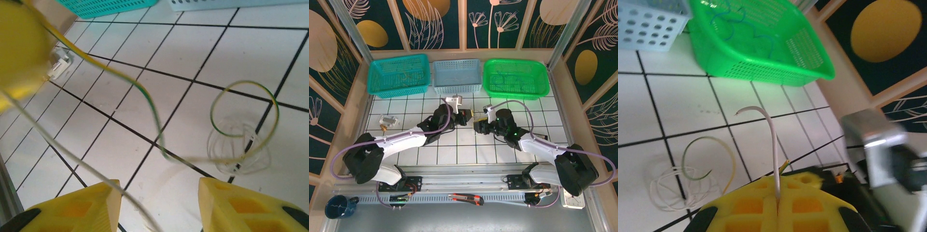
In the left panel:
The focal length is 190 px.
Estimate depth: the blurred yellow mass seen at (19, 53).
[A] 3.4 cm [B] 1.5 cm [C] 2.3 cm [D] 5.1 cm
[D] 5.1 cm
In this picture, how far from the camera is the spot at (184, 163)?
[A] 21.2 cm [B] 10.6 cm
[A] 21.2 cm
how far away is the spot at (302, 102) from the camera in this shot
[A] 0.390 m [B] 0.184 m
[B] 0.184 m
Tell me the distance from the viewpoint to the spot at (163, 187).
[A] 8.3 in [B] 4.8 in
[A] 8.3 in
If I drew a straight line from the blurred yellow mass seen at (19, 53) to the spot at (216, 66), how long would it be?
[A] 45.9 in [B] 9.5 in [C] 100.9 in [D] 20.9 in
[B] 9.5 in
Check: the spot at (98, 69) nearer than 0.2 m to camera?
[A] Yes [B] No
[B] No
